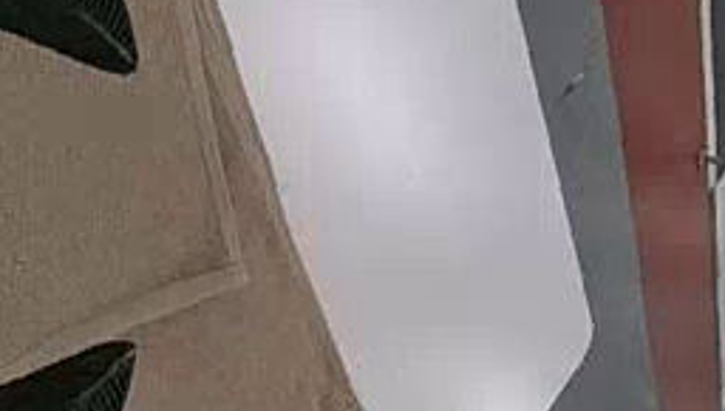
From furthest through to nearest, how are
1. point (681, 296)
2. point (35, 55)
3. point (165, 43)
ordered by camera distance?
1. point (681, 296)
2. point (165, 43)
3. point (35, 55)

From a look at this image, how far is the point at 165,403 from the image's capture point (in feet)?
1.255

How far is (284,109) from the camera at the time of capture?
0.405m

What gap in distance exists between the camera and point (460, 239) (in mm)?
564

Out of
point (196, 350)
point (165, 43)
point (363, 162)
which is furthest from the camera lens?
point (363, 162)

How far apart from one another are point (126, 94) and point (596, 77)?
227.6 centimetres

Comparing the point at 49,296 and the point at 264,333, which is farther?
the point at 264,333

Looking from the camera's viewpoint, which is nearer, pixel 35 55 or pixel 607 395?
pixel 35 55

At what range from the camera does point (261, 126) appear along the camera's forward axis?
1.295ft

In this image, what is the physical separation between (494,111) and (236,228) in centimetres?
28.4

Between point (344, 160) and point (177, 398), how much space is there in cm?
19.6

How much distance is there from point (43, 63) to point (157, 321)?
0.158m

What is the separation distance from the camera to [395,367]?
0.541 m

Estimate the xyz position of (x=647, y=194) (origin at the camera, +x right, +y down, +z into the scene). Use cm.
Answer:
(132.7, -5.3, 284.0)

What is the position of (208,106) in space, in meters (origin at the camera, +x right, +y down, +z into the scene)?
(-0.087, -0.056, 0.347)

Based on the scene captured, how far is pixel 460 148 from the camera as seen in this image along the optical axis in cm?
53.6

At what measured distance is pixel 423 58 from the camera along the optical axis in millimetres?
481

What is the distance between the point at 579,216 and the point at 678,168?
37.03 inches

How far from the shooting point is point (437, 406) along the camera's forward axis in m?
0.598

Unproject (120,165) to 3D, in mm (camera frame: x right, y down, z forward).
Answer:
(-126, -21, 320)

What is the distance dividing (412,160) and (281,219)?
0.137 meters

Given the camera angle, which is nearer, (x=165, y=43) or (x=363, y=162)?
(x=165, y=43)

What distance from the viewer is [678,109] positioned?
113.68 inches
